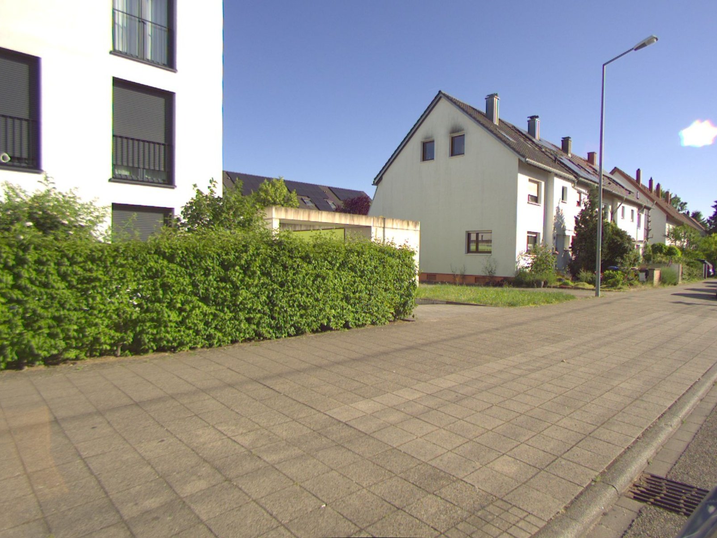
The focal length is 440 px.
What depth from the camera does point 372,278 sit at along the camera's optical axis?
847cm

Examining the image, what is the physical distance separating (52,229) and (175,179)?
618 centimetres

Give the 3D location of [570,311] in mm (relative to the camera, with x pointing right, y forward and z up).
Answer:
(5363, 11071, -1039)

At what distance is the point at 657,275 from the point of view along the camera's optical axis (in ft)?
74.1

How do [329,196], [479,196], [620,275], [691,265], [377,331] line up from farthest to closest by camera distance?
[329,196], [691,265], [479,196], [620,275], [377,331]

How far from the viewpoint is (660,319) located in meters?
10.4

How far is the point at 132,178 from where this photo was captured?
36.4 feet

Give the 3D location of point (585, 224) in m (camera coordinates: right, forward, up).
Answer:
(13.19, 25.40, 2.46)

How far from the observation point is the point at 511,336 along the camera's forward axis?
7.74m

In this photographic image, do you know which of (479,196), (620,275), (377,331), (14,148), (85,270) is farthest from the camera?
(479,196)

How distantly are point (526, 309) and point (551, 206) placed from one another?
16.0 m

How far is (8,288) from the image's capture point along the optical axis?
5.16 meters

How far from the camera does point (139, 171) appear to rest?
1117 cm

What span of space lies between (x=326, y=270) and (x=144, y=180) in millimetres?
6111

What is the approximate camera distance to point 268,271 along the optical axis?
7014 mm

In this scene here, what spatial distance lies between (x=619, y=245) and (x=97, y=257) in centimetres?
2622

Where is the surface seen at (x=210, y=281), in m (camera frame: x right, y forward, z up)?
(-2.12, 6.49, -0.17)

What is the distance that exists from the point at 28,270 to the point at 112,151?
6384mm

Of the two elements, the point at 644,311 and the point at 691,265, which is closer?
the point at 644,311

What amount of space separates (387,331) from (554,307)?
629 centimetres

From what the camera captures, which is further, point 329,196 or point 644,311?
point 329,196

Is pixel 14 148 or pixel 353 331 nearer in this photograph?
pixel 353 331

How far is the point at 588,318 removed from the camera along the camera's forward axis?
33.0 ft
